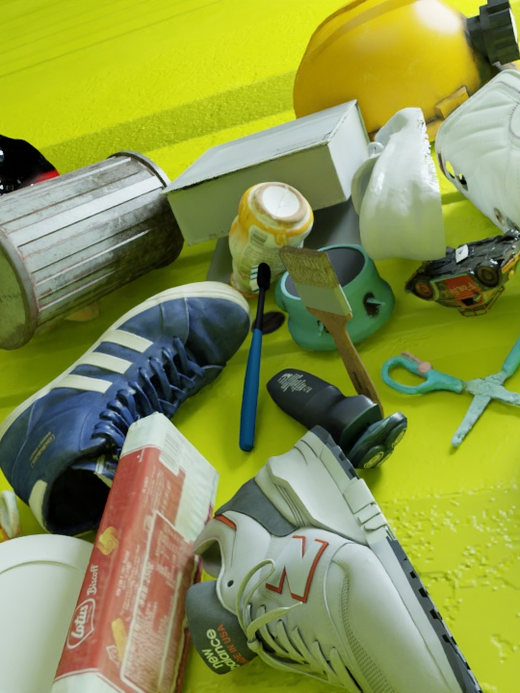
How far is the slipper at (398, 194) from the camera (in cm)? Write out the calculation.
Edge pixels: (403, 108), (425, 261)
True size across the view ≈ 12.9 cm
Size in the image = √((425 - 403)² + (261 - 108)²) = 155 px
Focal length ≈ 880 px
Depth = focal length · true size / size in the image = 880 · 12.9 / 155 = 73.2 cm
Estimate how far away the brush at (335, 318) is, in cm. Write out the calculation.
Edge pixels: (302, 247), (382, 413)
True size across the view ≈ 12.1 cm
Size in the image = √((382 - 302)² + (413 - 247)²) = 184 px
Depth = focal length · true size / size in the image = 880 · 12.1 / 184 = 57.9 cm
